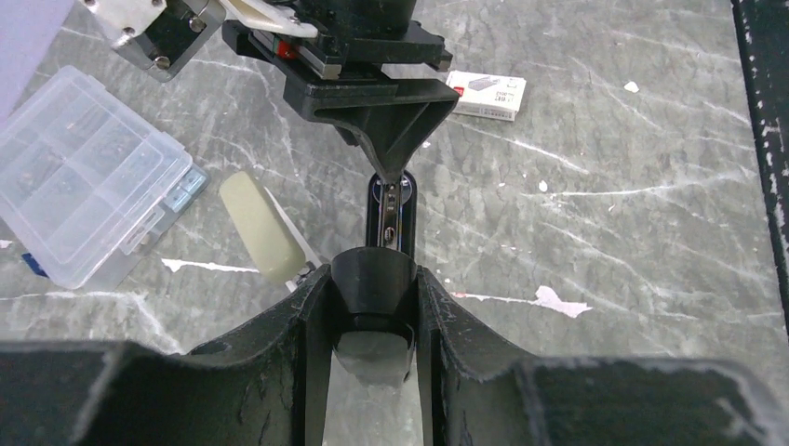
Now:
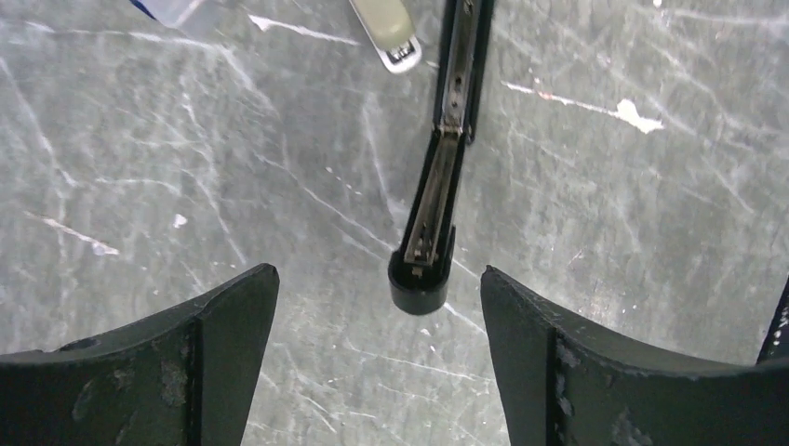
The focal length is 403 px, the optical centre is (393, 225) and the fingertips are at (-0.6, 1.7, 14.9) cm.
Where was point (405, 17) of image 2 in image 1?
[289, 251]
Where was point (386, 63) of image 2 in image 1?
[290, 287]
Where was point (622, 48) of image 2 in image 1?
[524, 235]
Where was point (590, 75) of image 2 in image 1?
[499, 266]
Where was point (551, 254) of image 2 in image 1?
out of view
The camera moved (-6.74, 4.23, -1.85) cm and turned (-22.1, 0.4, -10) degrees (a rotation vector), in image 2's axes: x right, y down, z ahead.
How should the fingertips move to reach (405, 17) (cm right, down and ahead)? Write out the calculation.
In image 1: (289, 251)
Lens distortion: small
Corrected for the turn = (289, 251) rotated by (22.1, -0.4, 10) degrees = (291, 71)
Disparity in x = 291 − 405 = -114 px
Pixels from centre = 291 − 393 = -102 px
Depth = (focal length × move right − pixels from centre × move ahead) ÷ disparity = (403 × (-6.74) − (-102) × (-1.85)) ÷ (-114) = (-2716.22 − 188.7) ÷ (-114) = -2904.92 ÷ (-114) = 25.5 cm
Right of the camera ≈ 0.7 cm
Down from the camera ≈ -13.3 cm
Offset = (right, down, depth) − fingertips = (0.7, -13.3, 25.5) − (-0.6, 1.7, 14.9) = (1.3, -15.0, 10.6) cm
Would the fingertips close on that exact spot? no
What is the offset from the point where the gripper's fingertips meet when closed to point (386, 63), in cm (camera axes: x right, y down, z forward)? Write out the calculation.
In image 1: (290, 287)
Lens distortion: small
Corrected for the turn = (290, 287) rotated by (22.1, -0.4, 10) degrees = (289, 110)
Disparity in x = 289 − 386 = -97 px
Pixels from centre = 289 − 393 = -104 px
Depth = (focal length × move right − pixels from centre × move ahead) ÷ disparity = (403 × (-6.74) − (-104) × (-1.85)) ÷ (-97) = (-2716.22 − 192.4) ÷ (-97) = -2908.62 ÷ (-97) = 30.0 cm
Right of the camera = (x − centre x) × depth ÷ focal length = (386 − 393) × 30.0 ÷ 403 = -0.5 cm
Down from the camera = (y − centre y) × depth ÷ focal length = (63 − 225) × 30.0 ÷ 403 = -12.1 cm
Offset = (right, down, depth) − fingertips = (-0.5, -12.1, 30.0) − (-0.6, 1.7, 14.9) = (0.1, -13.8, 15.1) cm
Would the fingertips close on that exact spot? no
